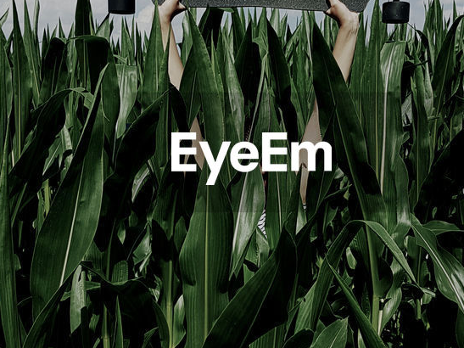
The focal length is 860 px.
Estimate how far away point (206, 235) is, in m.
1.360
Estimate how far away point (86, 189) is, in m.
1.394
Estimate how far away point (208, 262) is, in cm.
137.1
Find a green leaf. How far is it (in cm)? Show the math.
Pixel: (71, 213)
Endpoints: (35, 315), (99, 85)
Size in the image = sqrt((99 - 35)^2 + (315 - 85)^2) = 239 px
Real size: about 38.4 cm
Distance from the camera = focal length * real size / size in the image = 860 * 38.4 / 239 = 138.2 cm
